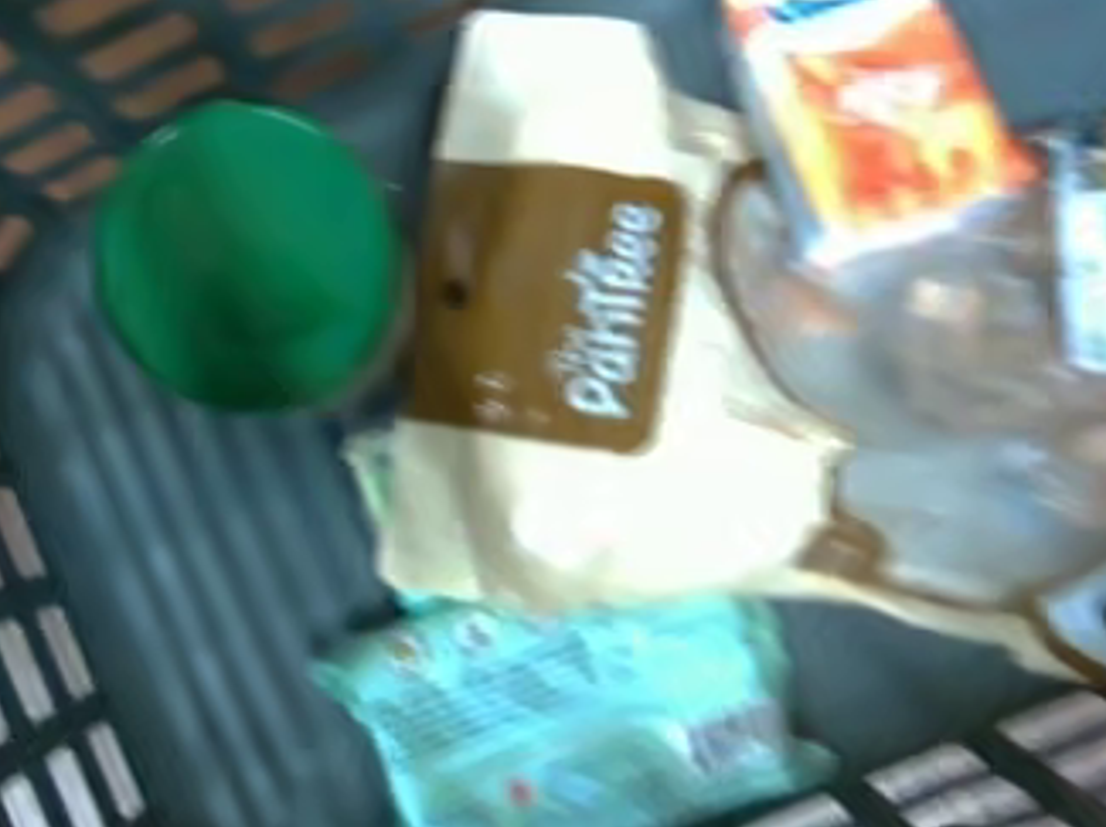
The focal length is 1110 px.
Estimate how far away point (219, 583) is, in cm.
32.7
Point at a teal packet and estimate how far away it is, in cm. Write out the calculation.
Location: (563, 730)
Opposite edges: (382, 769), (778, 644)
Span in pixels = √((778 − 382)² + (769 − 644)²) = 415 px
Actual span ≈ 11.1 cm
Distance from the camera = focal length × actual span / span in pixels = 1110 × 11.1 / 415 = 29.7 cm
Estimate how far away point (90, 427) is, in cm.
32.8
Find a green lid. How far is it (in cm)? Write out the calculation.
Location: (246, 253)
Opposite edges: (251, 103), (251, 413)
Span in pixels = 413 − 103 = 310 px
Actual span ≈ 6.5 cm
Distance from the camera = focal length × actual span / span in pixels = 1110 × 6.5 / 310 = 23.3 cm
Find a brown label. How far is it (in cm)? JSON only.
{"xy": [573, 345], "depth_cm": 27.3}
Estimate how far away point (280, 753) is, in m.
0.325
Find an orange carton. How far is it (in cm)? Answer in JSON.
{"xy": [866, 93], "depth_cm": 28.2}
